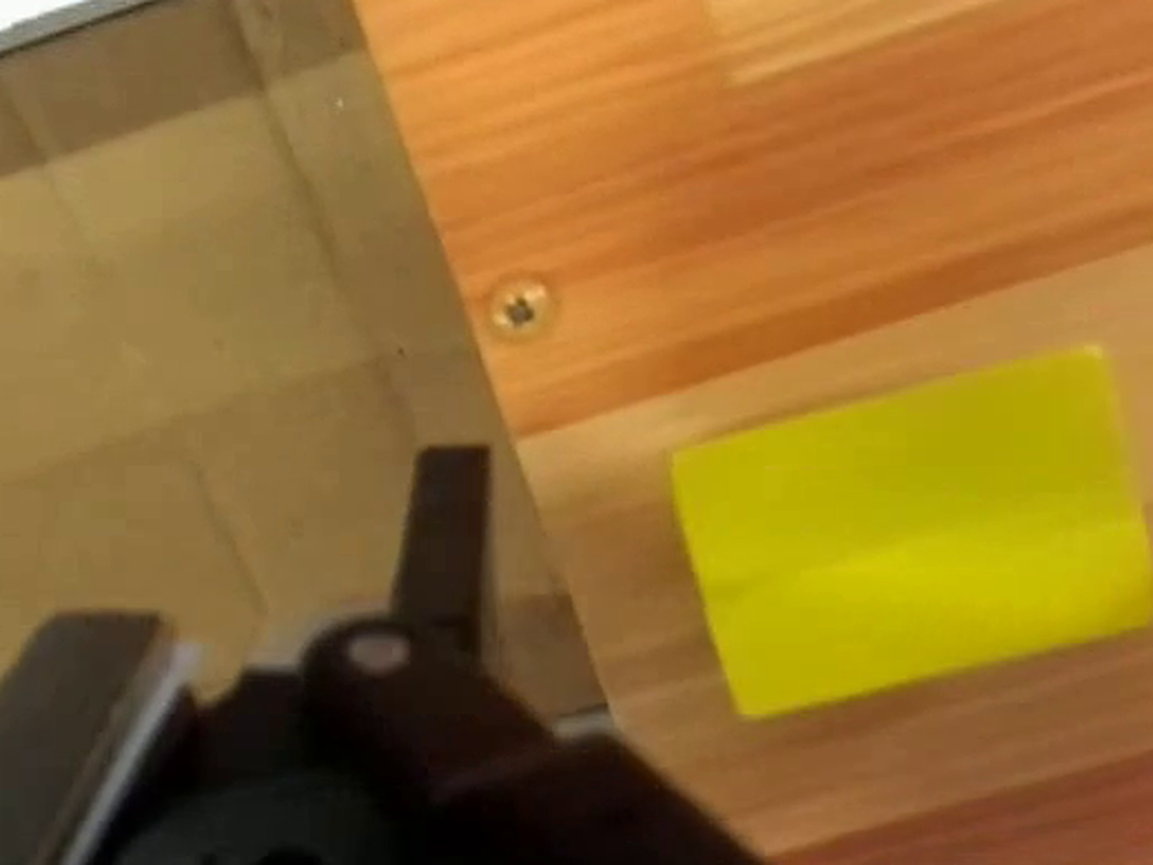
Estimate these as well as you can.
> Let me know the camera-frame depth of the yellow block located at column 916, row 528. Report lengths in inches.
7.6 inches
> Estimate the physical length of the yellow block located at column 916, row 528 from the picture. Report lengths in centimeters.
5.3 centimeters
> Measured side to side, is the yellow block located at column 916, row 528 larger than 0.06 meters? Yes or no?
no
